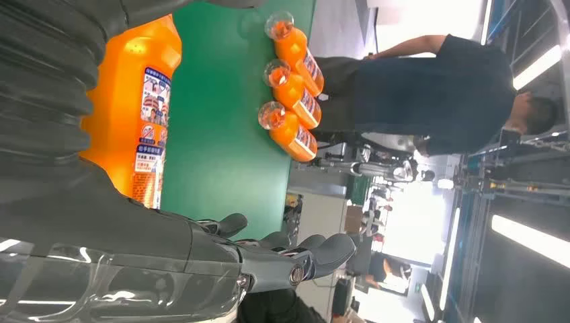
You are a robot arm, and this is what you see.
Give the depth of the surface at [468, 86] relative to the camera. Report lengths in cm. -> 84.5 centimeters
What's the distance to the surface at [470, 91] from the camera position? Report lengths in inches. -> 33.3 inches
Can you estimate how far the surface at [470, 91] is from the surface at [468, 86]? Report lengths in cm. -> 1.6 centimeters
